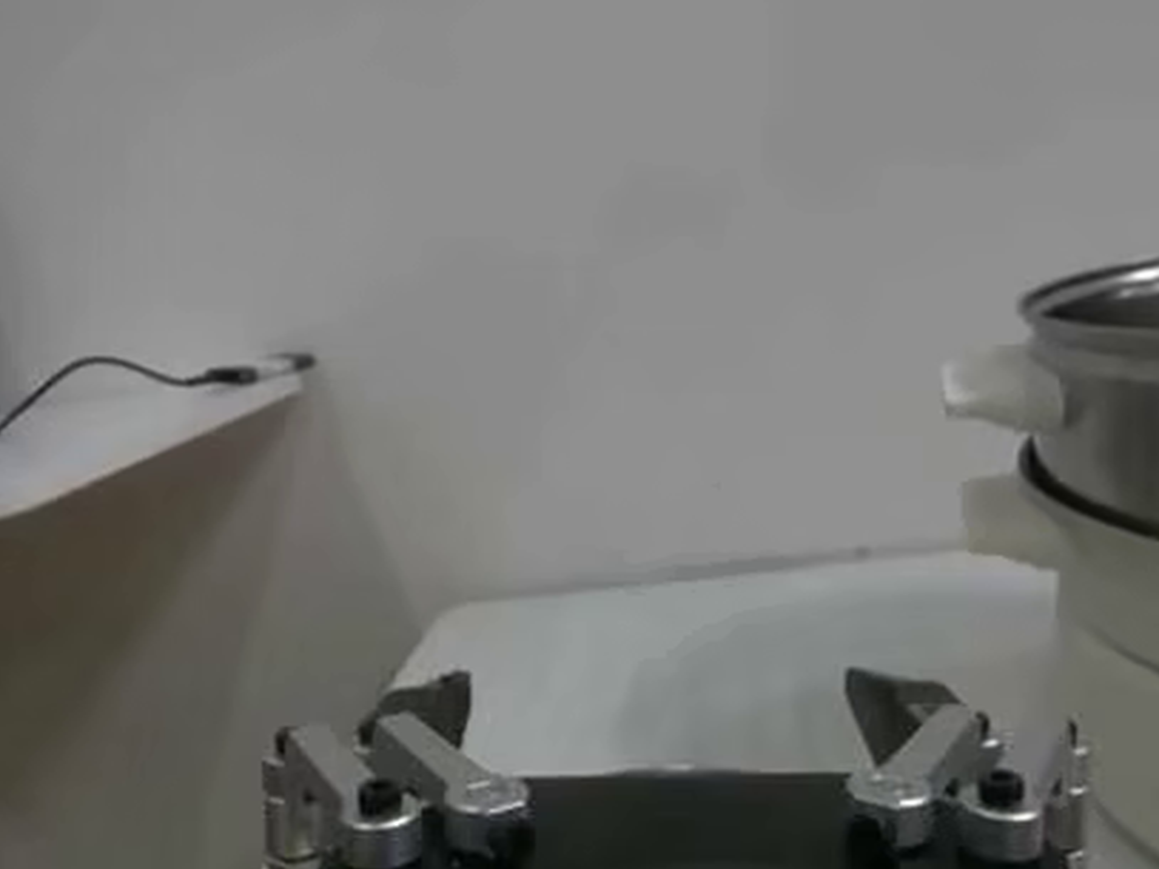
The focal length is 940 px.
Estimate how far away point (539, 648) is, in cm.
67.7
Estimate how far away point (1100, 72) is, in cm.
63.1
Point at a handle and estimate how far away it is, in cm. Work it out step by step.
Location: (998, 388)
Endpoints: (944, 388), (1060, 388)
Size in the image = 1060 - 944 = 116 px
Physical size ≈ 4.4 cm
Depth = focal length · physical size / size in the image = 940 · 4.4 / 116 = 35.7 cm
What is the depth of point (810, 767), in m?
0.476
